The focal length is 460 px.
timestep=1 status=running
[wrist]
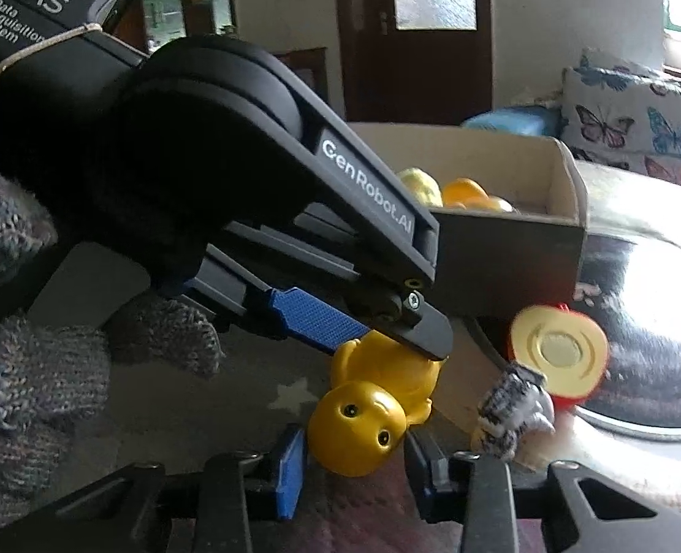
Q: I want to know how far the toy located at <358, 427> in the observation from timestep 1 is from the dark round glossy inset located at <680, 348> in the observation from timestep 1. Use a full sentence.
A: The estimated distance from the dark round glossy inset located at <680, 348> in the observation from timestep 1 to the toy located at <358, 427> in the observation from timestep 1 is 22.4 centimetres.
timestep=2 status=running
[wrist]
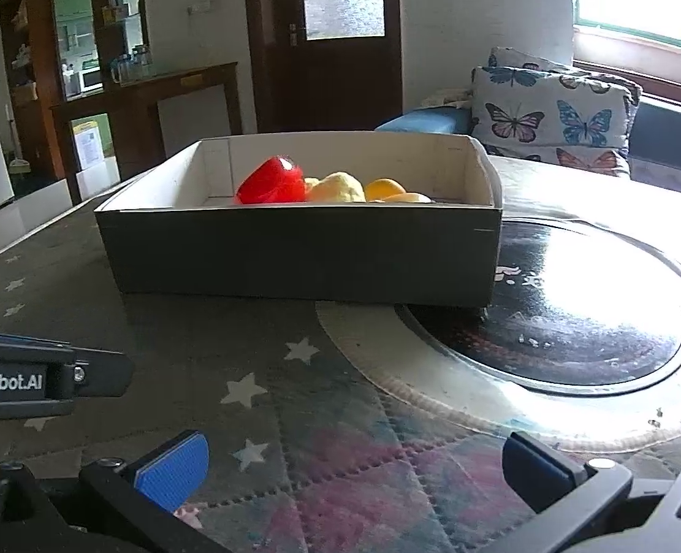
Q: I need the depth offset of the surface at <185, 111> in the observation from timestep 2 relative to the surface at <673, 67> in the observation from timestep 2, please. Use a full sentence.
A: The distance from the camera to the surface at <185, 111> in the observation from timestep 2 exceeds that to the surface at <673, 67> in the observation from timestep 2 by 88.7 centimetres.
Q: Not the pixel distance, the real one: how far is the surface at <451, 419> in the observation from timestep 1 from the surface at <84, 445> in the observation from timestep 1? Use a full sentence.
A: The distance separating the surface at <451, 419> in the observation from timestep 1 and the surface at <84, 445> in the observation from timestep 1 is roughly 19.3 centimetres.
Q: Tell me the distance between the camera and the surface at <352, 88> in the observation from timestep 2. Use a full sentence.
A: Along the camera's viewing axis, the surface at <352, 88> in the observation from timestep 2 is 232.0 centimetres out.
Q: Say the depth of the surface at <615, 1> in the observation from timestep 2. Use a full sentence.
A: The camera's distance to the surface at <615, 1> in the observation from timestep 2 comes out to 186.2 centimetres.
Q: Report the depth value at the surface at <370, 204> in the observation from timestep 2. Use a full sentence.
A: Relative to the camera, the surface at <370, 204> in the observation from timestep 2 sits at a depth of 26.4 centimetres.
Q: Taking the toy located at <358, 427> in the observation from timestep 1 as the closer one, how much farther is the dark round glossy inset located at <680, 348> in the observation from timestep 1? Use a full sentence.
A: Taking the toy located at <358, 427> in the observation from timestep 1 as the reference, the dark round glossy inset located at <680, 348> in the observation from timestep 1 is farther away by 7.5 centimetres.
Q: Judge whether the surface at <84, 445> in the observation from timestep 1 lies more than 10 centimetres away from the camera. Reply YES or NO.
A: YES
